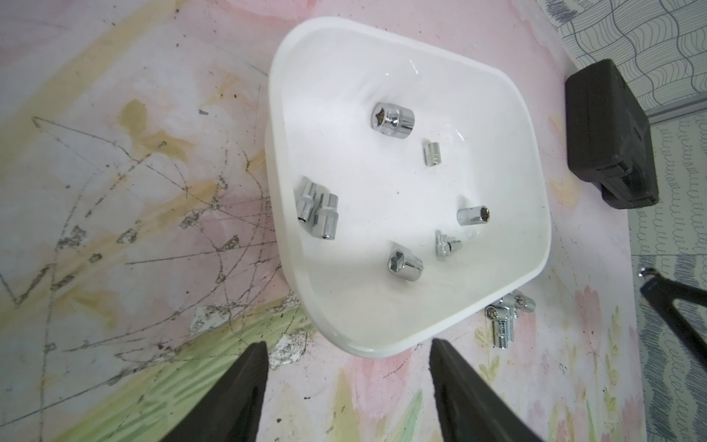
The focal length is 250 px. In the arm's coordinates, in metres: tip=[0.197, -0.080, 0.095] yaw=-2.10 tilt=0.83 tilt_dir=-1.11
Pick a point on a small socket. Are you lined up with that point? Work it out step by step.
Small socket: at (475, 215)
Where the gripper would land if it went straight down: (334, 347)
Error right in the image: about 0.182 m
Error up in the image: about 0.080 m
Image right, in the arm's axes = (cos(yaw), sin(yaw)) = (cos(-2.10), sin(-2.10)) = (-0.505, -0.863)
Image up, in the arm's axes = (-sin(yaw), cos(yaw)) = (0.863, -0.505)
Move = error right * image right + error up * image up = 0.182 * (-0.505, -0.863) + 0.080 * (0.863, -0.505) = (-0.023, -0.197) m
Target = tip + move = (0.197, -0.080) + (-0.023, -0.197) = (0.174, -0.277) m
Length of the move = sqrt((-0.023)^2 + (-0.197)^2) = 0.198 m
Lined up (within 0.02 m)? 0.198 >= 0.02, so no
